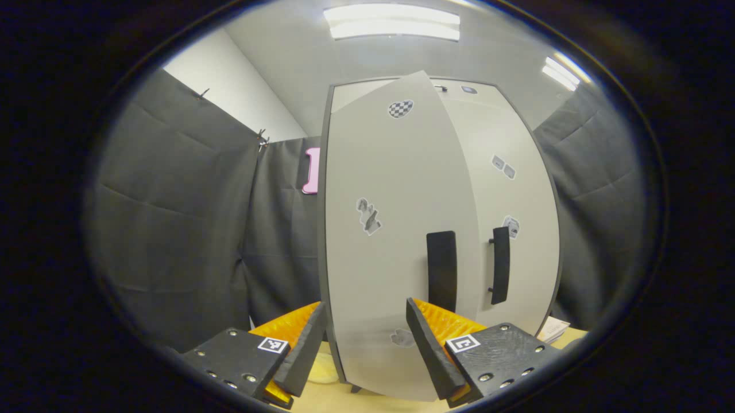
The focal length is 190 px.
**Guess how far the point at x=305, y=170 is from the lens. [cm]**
Around 100.7 cm

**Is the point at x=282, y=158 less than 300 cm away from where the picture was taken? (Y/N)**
Y

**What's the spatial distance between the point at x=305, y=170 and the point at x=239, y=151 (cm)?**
Around 50.1 cm

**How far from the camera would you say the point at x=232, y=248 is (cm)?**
Around 76.0 cm

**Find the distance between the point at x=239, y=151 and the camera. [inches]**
Around 36.2 in

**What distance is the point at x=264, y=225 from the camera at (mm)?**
Around 875 mm

